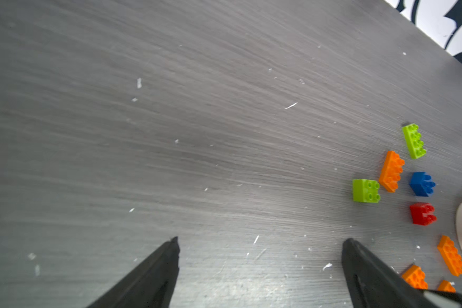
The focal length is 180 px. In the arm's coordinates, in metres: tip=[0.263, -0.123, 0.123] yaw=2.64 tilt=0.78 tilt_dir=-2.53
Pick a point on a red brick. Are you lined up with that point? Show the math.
Red brick: at (423, 213)
Going straight down, the gripper lands at: (216, 222)
Gap right in the picture ~ 0.360 m
Gap up in the picture ~ -0.006 m (measured in the arm's xy plane; from this camera angle, the point appears above the landing spot)
Picture right, in the arm's axes = (cos(yaw), sin(yaw)) = (cos(2.64), sin(2.64)) = (-0.877, 0.481)
Picture up, in the arm's axes = (-sin(yaw), cos(yaw)) = (-0.481, -0.877)
Move = gap right * picture right + gap up * picture up = 0.360 * (-0.877, 0.481) + (-0.006) * (-0.481, -0.877) = (-0.313, 0.178) m
Goal = tip + move = (0.263, -0.123) + (-0.313, 0.178) = (-0.050, 0.055) m
Distance to move = sqrt((-0.313)**2 + 0.178**2) = 0.360 m
Lined up (within 0.02 m)? 0.360 >= 0.02, so no
